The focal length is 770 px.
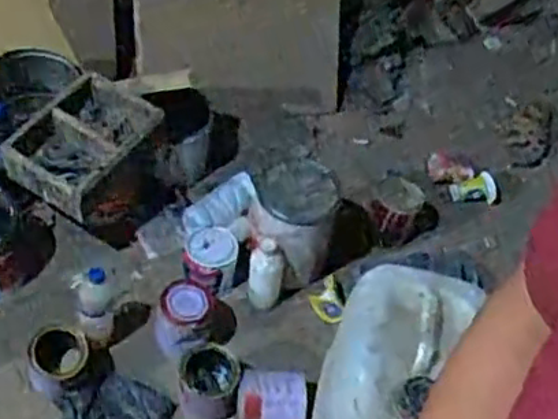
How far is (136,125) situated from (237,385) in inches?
25.12

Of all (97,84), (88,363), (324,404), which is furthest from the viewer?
(97,84)

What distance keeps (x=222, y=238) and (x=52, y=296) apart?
15.72 inches

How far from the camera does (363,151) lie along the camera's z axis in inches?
85.87

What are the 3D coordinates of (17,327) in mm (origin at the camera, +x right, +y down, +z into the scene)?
(-566, 257, 1630)

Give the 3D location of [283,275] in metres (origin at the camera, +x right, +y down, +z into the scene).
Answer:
(0.009, 0.143, 1.689)

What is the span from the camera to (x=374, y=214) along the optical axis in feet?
5.821

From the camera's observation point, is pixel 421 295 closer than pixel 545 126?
Yes

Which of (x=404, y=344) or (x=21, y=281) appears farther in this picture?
(x=21, y=281)

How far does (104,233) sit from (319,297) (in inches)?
20.44

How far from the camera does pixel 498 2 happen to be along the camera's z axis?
2366 millimetres

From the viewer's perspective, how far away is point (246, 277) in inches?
66.37

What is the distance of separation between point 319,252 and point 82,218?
0.532 meters

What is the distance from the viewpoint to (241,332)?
1650 mm

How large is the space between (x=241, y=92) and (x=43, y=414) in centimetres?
96.1

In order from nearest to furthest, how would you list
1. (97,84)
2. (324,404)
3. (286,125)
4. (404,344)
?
(404,344), (324,404), (97,84), (286,125)

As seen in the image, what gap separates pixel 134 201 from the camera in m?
1.798

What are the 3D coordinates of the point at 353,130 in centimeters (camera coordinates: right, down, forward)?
(20.4, -21.8, 218.0)

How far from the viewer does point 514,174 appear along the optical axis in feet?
6.892

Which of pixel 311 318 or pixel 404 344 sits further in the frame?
pixel 311 318

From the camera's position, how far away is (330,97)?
2156mm

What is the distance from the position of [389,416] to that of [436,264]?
2.463 feet

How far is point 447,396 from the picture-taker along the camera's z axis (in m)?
0.435
